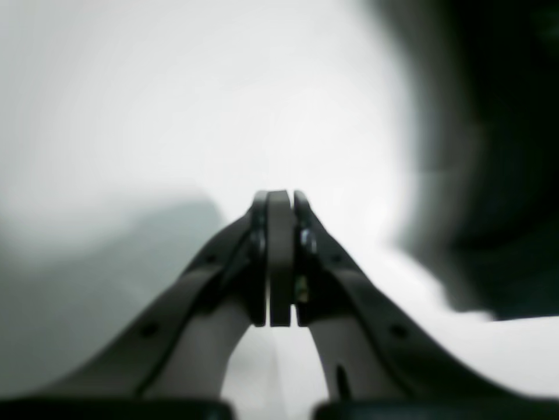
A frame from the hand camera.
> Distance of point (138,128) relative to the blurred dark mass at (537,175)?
Somewhere around 21.7 cm.
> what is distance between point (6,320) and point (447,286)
24.3 cm
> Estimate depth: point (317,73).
Depth: 17.2 cm.
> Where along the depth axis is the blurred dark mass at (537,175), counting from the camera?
17.4 cm from the camera.
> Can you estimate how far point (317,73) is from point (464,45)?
roughly 8.1 cm
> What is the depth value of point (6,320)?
Roughly 16.0 cm from the viewpoint.
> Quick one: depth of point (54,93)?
Around 16.0 cm.
